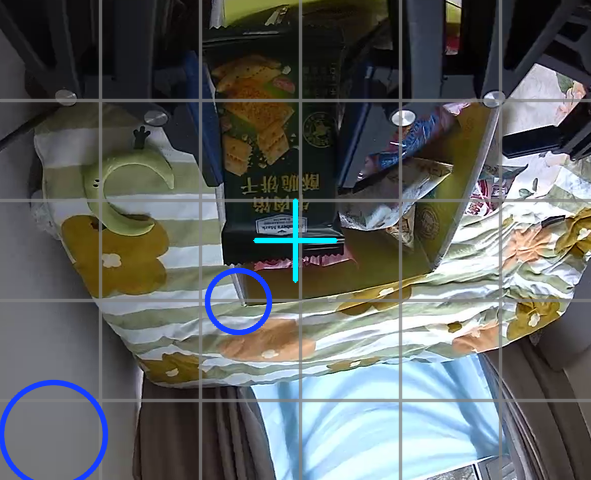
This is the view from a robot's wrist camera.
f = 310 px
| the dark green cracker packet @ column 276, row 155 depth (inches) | 5 |
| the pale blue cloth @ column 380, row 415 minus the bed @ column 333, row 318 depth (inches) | 16 |
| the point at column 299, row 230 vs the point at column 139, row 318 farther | point at column 139, row 318 |
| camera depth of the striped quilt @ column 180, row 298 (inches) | 30 |
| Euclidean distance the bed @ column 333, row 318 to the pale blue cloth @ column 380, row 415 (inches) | 31 |
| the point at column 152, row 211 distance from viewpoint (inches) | 23 |
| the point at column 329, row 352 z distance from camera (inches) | 41 |
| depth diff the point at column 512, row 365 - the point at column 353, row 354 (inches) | 8 |
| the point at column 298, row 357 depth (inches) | 39 |
